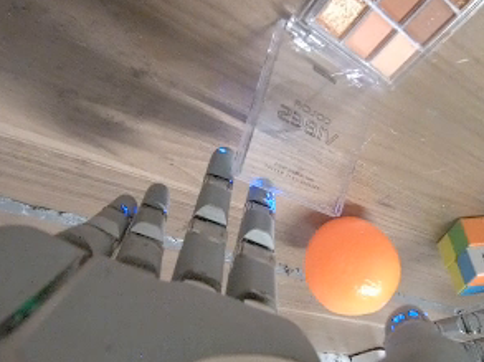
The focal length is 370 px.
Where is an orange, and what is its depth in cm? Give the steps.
Pixel: (349, 258)
Edges: (318, 300), (383, 234)
Size in the image = √((383 - 318)² + (300 - 234)²) = 93 px
Physical size ≈ 7.1 cm
Depth = focal length · physical size / size in the image = 370 · 7.1 / 93 = 28.2 cm
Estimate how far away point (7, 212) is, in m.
0.280
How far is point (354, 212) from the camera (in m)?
0.316
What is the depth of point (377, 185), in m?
0.286
